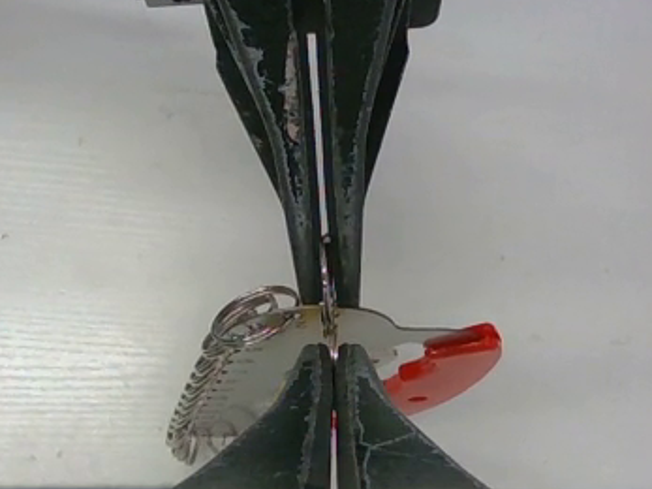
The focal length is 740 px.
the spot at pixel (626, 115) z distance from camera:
418 millimetres
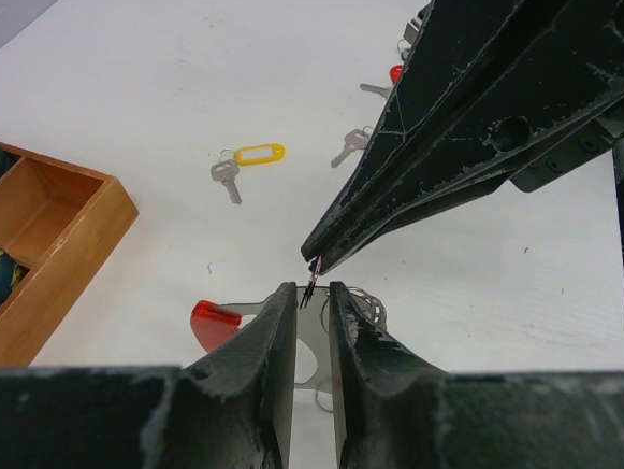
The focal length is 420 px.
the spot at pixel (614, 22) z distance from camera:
74 millimetres
